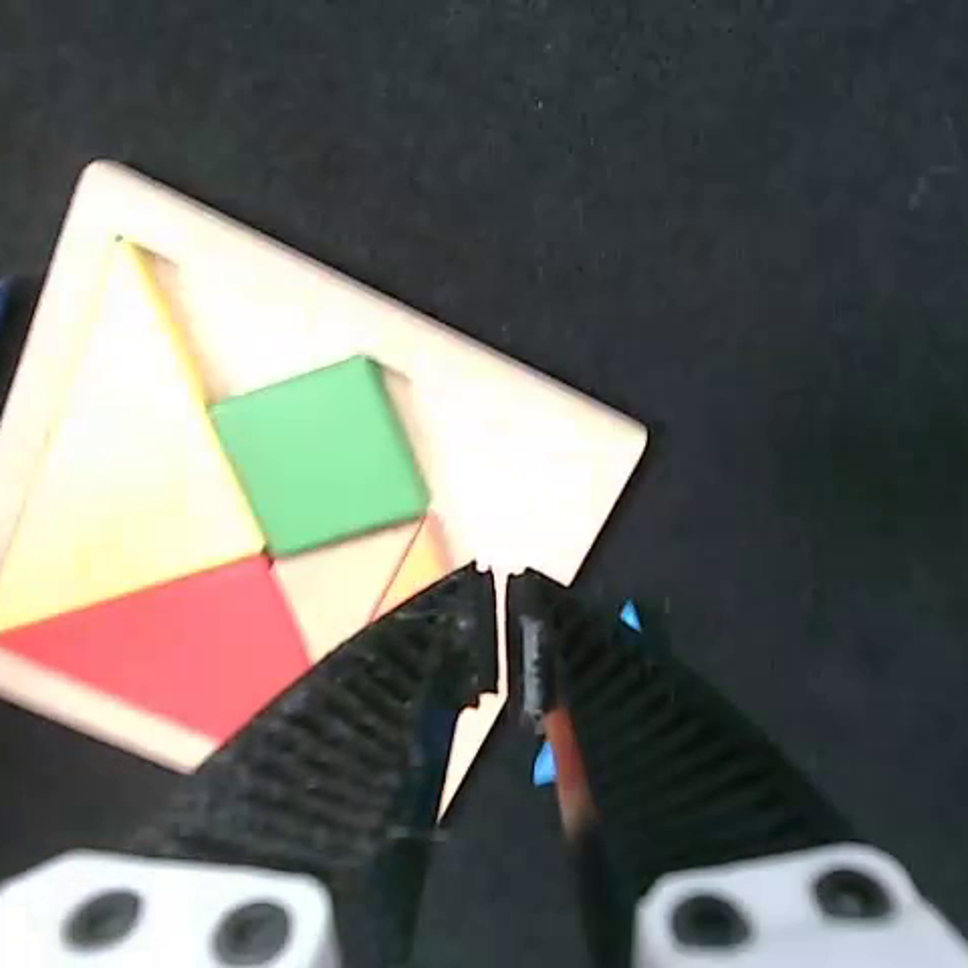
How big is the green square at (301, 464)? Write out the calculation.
Physical span ≈ 3.7 cm
Opposite edges: (242, 484), (403, 430)
Span in the image = √((403 - 242)² + (484 - 430)²) = 170 px
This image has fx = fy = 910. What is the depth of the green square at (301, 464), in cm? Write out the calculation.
Depth = focal length × physical span / span in the image = 910 × 3.7 / 170 = 19.8 cm
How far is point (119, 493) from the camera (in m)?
0.199
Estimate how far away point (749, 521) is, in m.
0.207
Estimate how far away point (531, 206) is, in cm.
18.7
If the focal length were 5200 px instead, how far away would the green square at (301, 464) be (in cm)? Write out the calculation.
Depth = focal length × physical span / span in the image = 5200 × 3.7 / 170 = 113.2 cm
